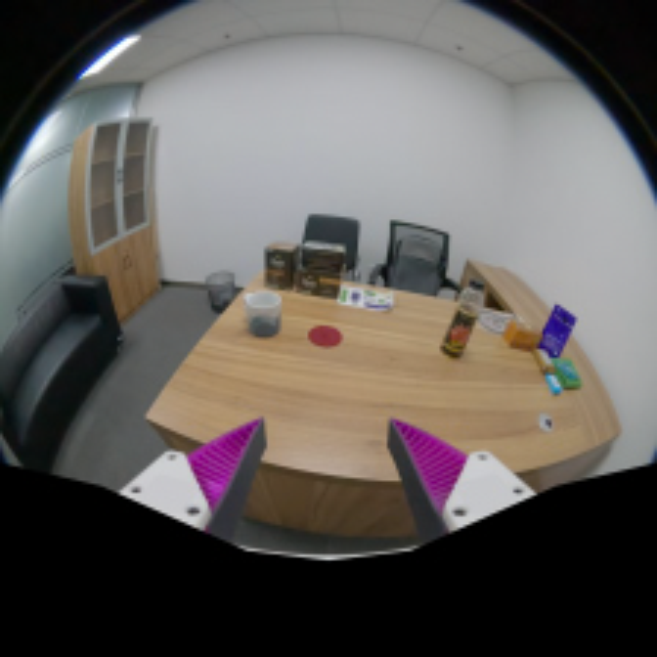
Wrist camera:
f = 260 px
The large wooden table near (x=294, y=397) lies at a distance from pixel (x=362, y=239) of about 66.6 inches.
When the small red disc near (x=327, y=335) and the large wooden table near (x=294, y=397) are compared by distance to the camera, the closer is the large wooden table.
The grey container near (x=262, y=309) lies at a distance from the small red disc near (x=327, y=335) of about 7.5 inches.
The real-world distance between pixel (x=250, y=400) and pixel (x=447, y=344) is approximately 20.8 inches.
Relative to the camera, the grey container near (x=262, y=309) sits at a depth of 24.1 inches.
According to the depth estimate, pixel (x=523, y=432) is 17.6 inches from the camera.
